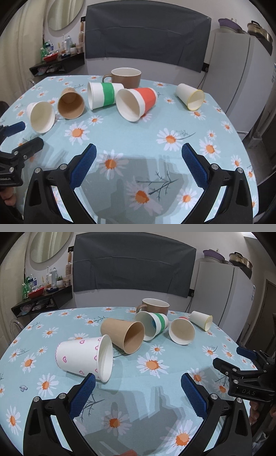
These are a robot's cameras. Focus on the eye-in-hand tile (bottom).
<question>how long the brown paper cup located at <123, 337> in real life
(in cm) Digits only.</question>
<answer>9.9</answer>
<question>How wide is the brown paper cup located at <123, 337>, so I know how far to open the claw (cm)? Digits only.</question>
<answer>5.7</answer>
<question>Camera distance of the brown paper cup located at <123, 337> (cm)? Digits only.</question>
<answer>18.9</answer>
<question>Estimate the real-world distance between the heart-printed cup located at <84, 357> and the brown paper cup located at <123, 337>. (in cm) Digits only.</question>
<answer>8.0</answer>
